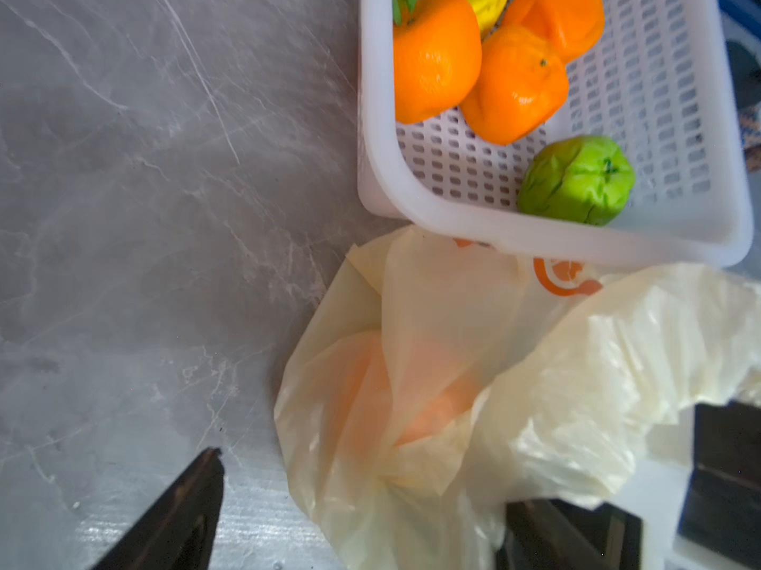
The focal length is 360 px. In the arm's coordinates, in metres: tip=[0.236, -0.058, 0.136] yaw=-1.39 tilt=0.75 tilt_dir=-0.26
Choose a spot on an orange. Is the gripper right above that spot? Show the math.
Orange: at (436, 42)
Where the gripper would land: (270, 401)
Error right in the image ≈ 0.073 m
Error up in the image ≈ 0.186 m
Image right, in the arm's axes = (cos(yaw), sin(yaw)) = (cos(-1.39), sin(-1.39)) = (0.180, -0.984)
Image up, in the arm's axes = (-sin(yaw), cos(yaw)) = (0.984, 0.180)
Move = error right × image right + error up × image up = 0.073 × (0.180, -0.984) + 0.186 × (0.984, 0.180) = (0.196, -0.038) m
Target = tip + move = (0.236, -0.058) + (0.196, -0.038) = (0.432, -0.096) m
Distance to move = √(0.196² + (-0.038)²) = 0.200 m
Lined up (within 0.02 m)? 0.200 ≥ 0.02, so no
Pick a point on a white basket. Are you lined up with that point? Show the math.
White basket: at (652, 81)
Where the gripper would land: (270, 401)
Error right in the image ≈ 0.262 m
Error up in the image ≈ 0.207 m
Image right, in the arm's axes = (cos(yaw), sin(yaw)) = (cos(-1.39), sin(-1.39)) = (0.180, -0.984)
Image up, in the arm's axes = (-sin(yaw), cos(yaw)) = (0.984, 0.180)
Move = error right × image right + error up × image up = 0.262 × (0.180, -0.984) + 0.207 × (0.984, 0.180) = (0.251, -0.221) m
Target = tip + move = (0.236, -0.058) + (0.251, -0.221) = (0.487, -0.279) m
Distance to move = √(0.251² + (-0.221)²) = 0.334 m
Lined up (within 0.02 m)? 0.334 ≥ 0.02, so no
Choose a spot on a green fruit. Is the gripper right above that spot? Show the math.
Green fruit: at (581, 176)
Where the gripper would land: (270, 401)
Error right in the image ≈ 0.188 m
Error up in the image ≈ 0.130 m
Image right, in the arm's axes = (cos(yaw), sin(yaw)) = (cos(-1.39), sin(-1.39)) = (0.180, -0.984)
Image up, in the arm's axes = (-sin(yaw), cos(yaw)) = (0.984, 0.180)
Move = error right × image right + error up × image up = 0.188 × (0.180, -0.984) + 0.130 × (0.984, 0.180) = (0.162, -0.162) m
Target = tip + move = (0.236, -0.058) + (0.162, -0.162) = (0.398, -0.220) m
Distance to move = √(0.162² + (-0.162)²) = 0.229 m
Lined up (within 0.02 m)? 0.229 ≥ 0.02, so no
